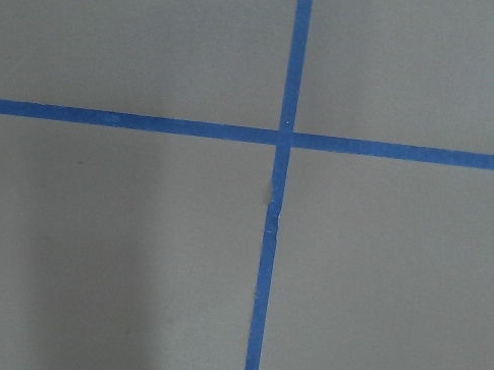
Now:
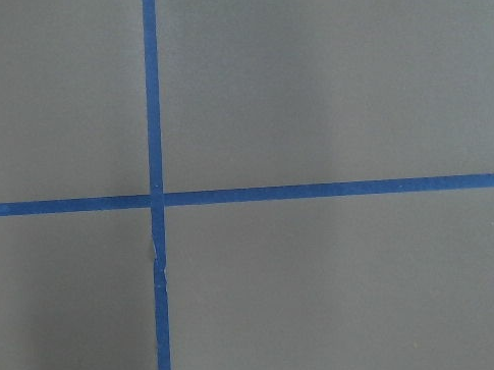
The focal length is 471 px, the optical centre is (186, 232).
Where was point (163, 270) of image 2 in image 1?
[277, 216]
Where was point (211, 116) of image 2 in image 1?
[363, 53]
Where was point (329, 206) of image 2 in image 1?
[468, 178]
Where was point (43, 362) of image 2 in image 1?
[135, 288]
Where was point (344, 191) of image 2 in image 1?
[488, 165]
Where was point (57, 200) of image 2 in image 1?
[174, 119]
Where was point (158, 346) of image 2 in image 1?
[257, 292]
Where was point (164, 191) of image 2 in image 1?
[294, 129]
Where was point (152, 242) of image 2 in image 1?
[270, 183]
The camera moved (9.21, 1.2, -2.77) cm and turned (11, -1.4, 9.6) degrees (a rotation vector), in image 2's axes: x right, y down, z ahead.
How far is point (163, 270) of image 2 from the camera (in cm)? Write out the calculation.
In image 1: (277, 216)
Lens distortion: small
Corrected for the turn = (277, 216) rotated by (-11, 1.4, -9.6) degrees = (293, 291)
Shift in x = 293 − 163 = 130 px
Pixels from centre = 293 − 186 = 107 px
Depth = (focal length × move right − pixels from centre × move ahead) / shift = (471 × 9.21 − 107 × (-2.77)) / 130 = (4337.91 − (-296.39)) / 130 = 4634.3 / 130 = 35.6 cm
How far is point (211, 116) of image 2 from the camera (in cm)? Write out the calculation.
In image 1: (363, 53)
Lens distortion: small
Corrected for the turn = (363, 53) rotated by (-11, 1.4, -9.6) degrees = (342, 123)
Shift in x = 342 − 211 = 131 px
Pixels from centre = 342 − 186 = 156 px
Depth = (focal length × move right − pixels from centre × move ahead) / shift = (471 × 9.21 − 156 × (-2.77)) / 131 = (4337.91 − (-432.12)) / 131 = 4770.03 / 131 = 36.4 cm
